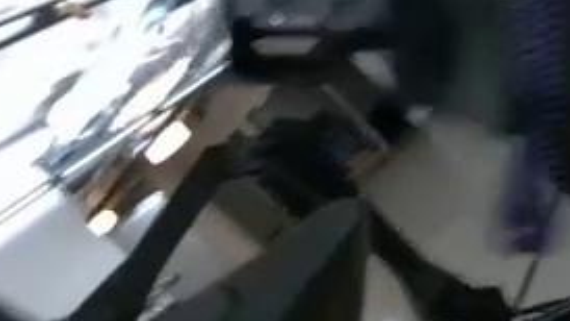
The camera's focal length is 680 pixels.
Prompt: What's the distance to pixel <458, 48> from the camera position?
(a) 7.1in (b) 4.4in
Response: a

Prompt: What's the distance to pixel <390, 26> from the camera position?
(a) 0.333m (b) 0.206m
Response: b

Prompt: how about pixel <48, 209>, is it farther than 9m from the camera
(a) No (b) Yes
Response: a

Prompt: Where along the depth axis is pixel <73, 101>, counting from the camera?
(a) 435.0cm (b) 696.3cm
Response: a

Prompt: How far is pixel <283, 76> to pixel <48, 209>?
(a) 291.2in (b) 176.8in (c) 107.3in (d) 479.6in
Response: b

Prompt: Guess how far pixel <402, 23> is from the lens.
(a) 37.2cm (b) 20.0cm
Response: b

